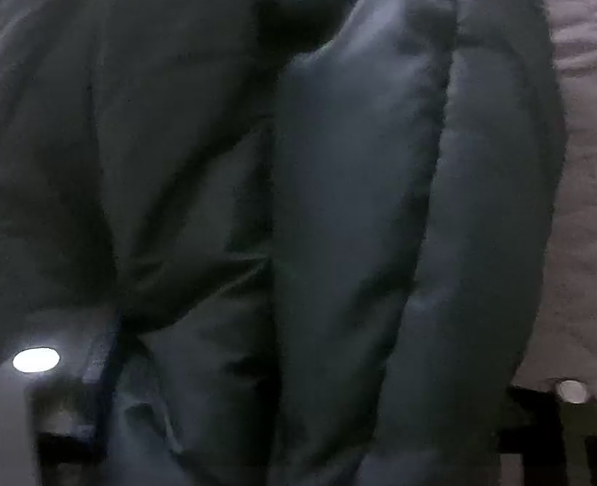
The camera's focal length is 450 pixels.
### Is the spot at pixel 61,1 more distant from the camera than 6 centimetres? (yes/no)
yes

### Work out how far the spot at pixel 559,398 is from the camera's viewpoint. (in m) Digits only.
0.078

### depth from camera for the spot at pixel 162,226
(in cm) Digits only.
10.8

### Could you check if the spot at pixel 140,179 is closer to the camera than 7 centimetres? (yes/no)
no

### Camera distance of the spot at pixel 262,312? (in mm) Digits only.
105

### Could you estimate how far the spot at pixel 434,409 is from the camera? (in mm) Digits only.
80

